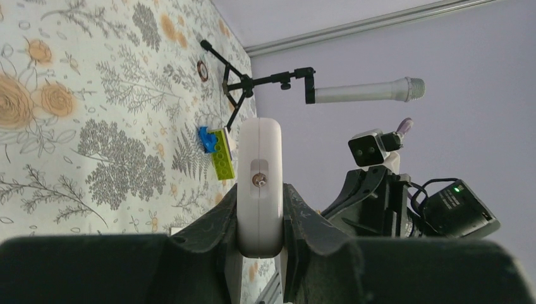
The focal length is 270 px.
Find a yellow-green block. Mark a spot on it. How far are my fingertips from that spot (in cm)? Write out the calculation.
Where the fingertips would meet: pixel (265, 189), depth ≈ 14.9 cm
Yellow-green block: pixel (222, 163), depth ≈ 51.5 cm
Forward = object depth - fingertip depth = 51.5 - 14.9 = 36.6 cm
Right of the fingertips ≈ -8.7 cm
Down from the fingertips ≈ -0.3 cm
Distance = √(forward² + right² + down²) = √(36.6² + (-8.7)² + (-0.3)²) = 37.6 cm
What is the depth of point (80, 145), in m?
0.242
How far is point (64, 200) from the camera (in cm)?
22.1
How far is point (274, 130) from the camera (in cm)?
10.5
